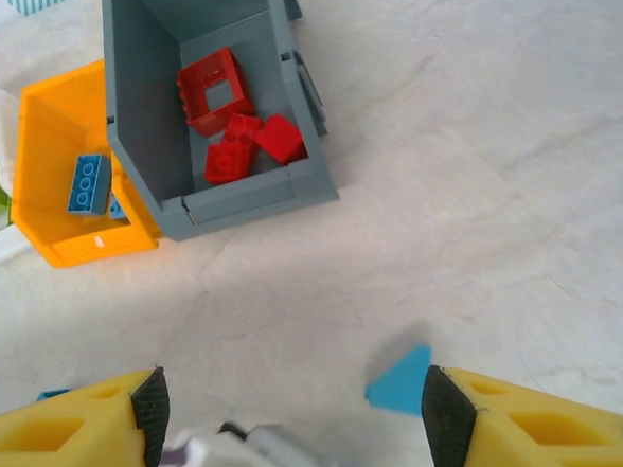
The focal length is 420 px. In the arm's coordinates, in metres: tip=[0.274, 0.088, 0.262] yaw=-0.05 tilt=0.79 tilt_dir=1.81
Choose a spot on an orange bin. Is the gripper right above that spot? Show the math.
Orange bin: pixel (39, 190)
Going straight down, the gripper lands at: (383, 364)
Error right in the image ~ -0.311 m
Error up in the image ~ 0.164 m
Image right, in the arm's axes = (cos(yaw), sin(yaw)) = (cos(-0.05), sin(-0.05)) = (0.999, -0.050)
Image up, in the arm's axes = (-sin(yaw), cos(yaw)) = (0.050, 0.999)
Move = error right * image right + error up * image up = -0.311 * (0.999, -0.050) + 0.164 * (0.050, 0.999) = (-0.302, 0.179) m
Target = tip + move = (0.274, 0.088) + (-0.302, 0.179) = (-0.028, 0.267) m
Length of the move = sqrt((-0.302)**2 + 0.179**2) = 0.351 m
Lined up (within 0.02 m)? 0.351 >= 0.02, so no
